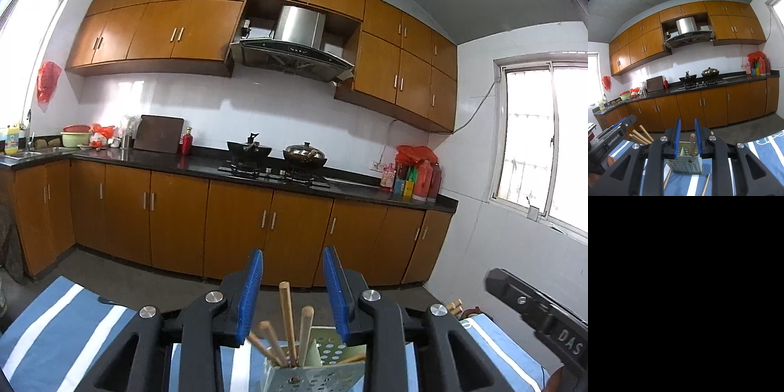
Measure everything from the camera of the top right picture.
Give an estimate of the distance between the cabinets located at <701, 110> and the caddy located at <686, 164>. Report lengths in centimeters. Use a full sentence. The distance separating the cabinets located at <701, 110> and the caddy located at <686, 164> is roughly 118 centimeters.
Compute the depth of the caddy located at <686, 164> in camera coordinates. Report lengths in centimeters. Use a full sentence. Relative to the camera, the caddy located at <686, 164> sits at a depth of 25 centimeters.
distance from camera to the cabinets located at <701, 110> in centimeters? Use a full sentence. The camera sees the cabinets located at <701, 110> at a depth of 141 centimeters.
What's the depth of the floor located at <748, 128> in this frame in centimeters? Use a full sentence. Relative to the camera, the floor located at <748, 128> sits at a depth of 121 centimeters.
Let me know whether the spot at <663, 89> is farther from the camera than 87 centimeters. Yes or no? Yes.
